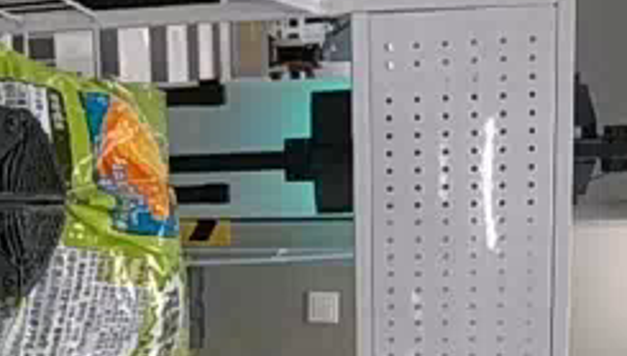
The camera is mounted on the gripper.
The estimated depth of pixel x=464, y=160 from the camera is 527 mm.
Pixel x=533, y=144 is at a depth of 527 mm.
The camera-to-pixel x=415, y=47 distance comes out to 518 mm.
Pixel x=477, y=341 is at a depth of 538 mm.
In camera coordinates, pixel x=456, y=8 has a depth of 515 mm.
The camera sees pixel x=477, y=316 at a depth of 536 mm.
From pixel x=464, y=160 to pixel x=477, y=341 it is 173 mm.
